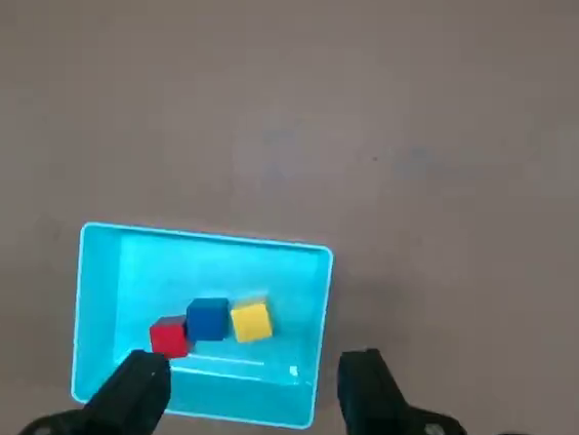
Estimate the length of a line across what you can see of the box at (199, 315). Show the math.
Actual size ≈ 25.0 cm
Endpoints: (189, 416), (208, 234)
Size in the image = √((208 - 189)² + (416 - 234)²) = 183 px
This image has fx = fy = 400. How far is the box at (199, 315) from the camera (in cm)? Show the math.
Distance from the camera = focal length · actual size / size in the image = 400 · 25.0 / 183 = 54.6 cm
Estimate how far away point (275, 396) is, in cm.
57.4
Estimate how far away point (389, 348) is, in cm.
59.9
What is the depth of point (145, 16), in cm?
56.6
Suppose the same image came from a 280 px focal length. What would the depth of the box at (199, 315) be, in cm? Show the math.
Distance from the camera = focal length · actual size / size in the image = 280 · 25.0 / 183 = 38.3 cm
